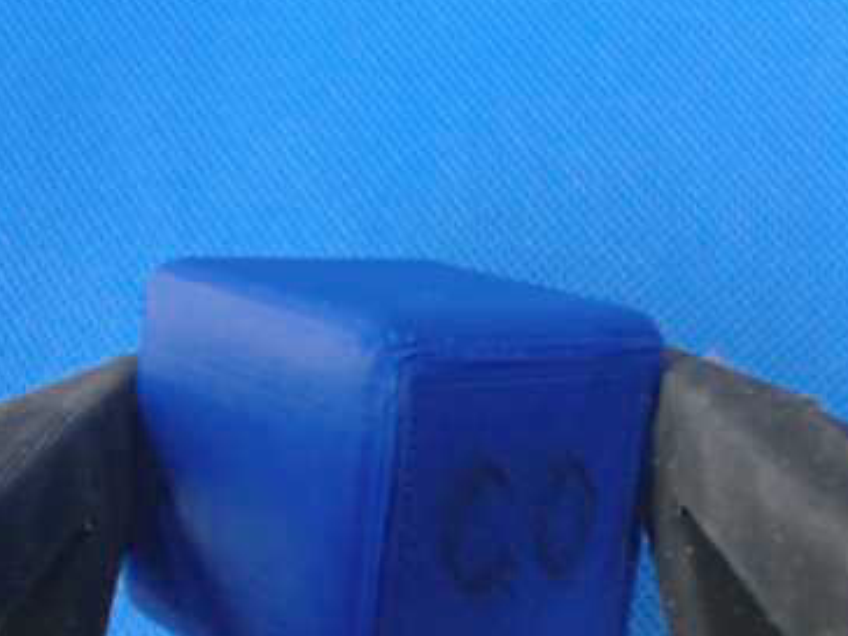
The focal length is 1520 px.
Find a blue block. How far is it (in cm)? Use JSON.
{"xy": [385, 483], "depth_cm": 12.3}
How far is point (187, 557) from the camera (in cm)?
14.1
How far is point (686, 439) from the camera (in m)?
0.131
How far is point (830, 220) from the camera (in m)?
0.193
